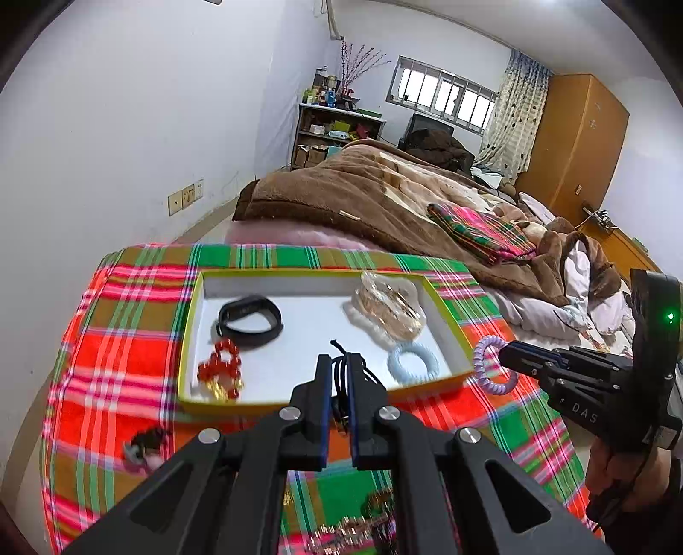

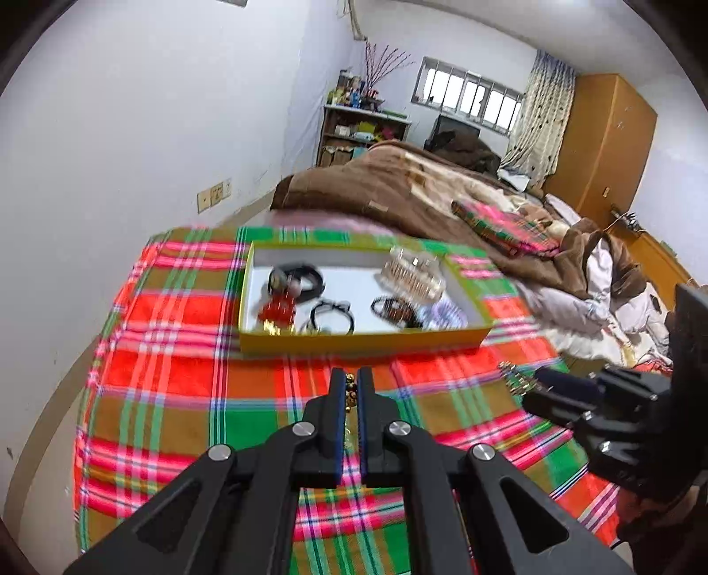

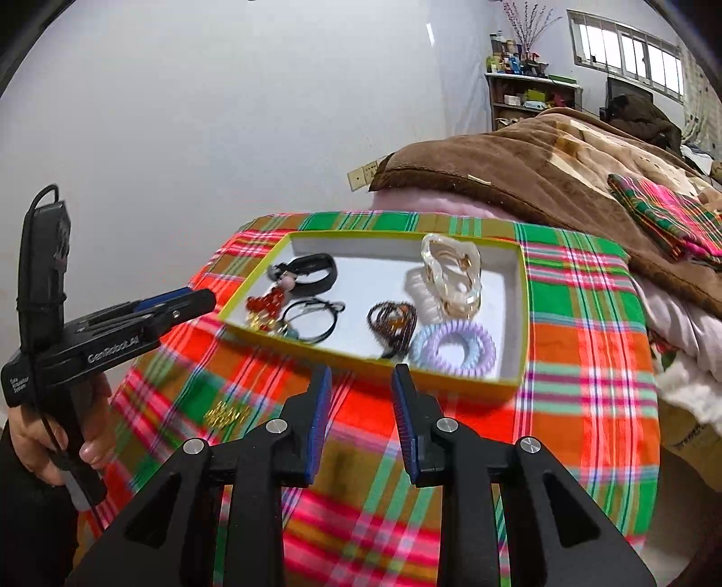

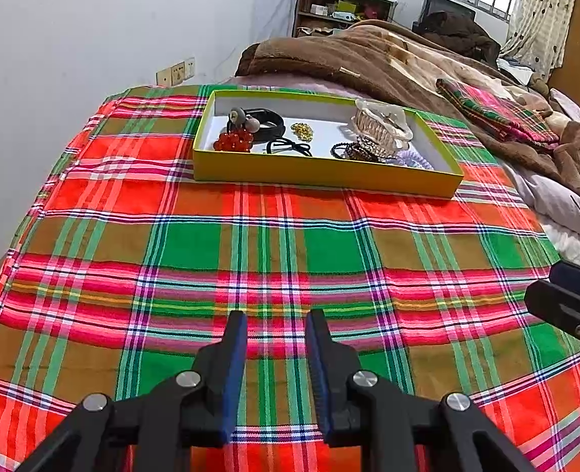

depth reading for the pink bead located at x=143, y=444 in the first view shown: 13.0 cm
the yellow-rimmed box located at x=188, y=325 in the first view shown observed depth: 20.2 cm
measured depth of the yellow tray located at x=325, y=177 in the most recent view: 28.3 cm
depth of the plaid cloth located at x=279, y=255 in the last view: 23.3 cm
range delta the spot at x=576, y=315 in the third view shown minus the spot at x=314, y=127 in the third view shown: -70.6 cm
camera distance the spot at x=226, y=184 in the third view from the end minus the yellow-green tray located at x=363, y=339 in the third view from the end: 87.7 cm
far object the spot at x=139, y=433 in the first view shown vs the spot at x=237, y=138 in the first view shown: The spot at x=237, y=138 in the first view shown
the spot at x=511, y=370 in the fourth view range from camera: 18.1 cm
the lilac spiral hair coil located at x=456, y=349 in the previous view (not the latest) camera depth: 20.8 cm
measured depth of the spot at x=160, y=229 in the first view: 88.5 cm
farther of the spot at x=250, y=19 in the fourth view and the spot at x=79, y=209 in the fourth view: The spot at x=250, y=19 in the fourth view
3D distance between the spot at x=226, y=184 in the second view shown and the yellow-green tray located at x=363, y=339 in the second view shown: 122.7 cm
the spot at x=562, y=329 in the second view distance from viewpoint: 56.2 cm
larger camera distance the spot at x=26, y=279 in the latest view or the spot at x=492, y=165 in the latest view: The spot at x=492, y=165 in the latest view
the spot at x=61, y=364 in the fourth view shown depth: 14.5 cm
